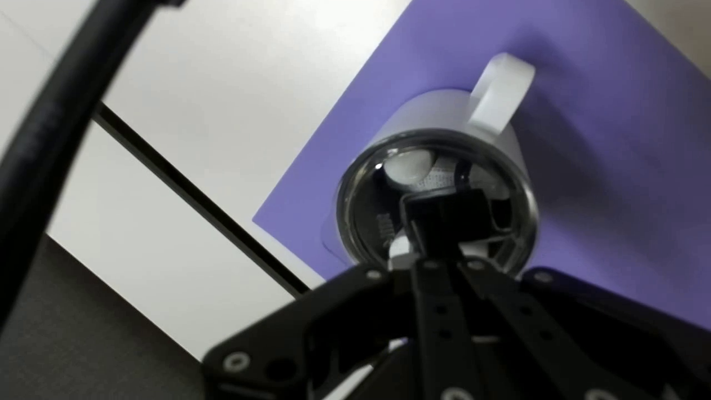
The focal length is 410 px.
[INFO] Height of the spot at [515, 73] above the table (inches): 3
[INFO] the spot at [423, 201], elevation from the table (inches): 4
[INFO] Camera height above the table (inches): 10
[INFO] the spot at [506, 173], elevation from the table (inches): 4
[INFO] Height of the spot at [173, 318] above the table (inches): 0
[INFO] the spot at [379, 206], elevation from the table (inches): 4
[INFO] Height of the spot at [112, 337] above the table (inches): 1
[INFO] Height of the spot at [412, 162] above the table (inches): 4
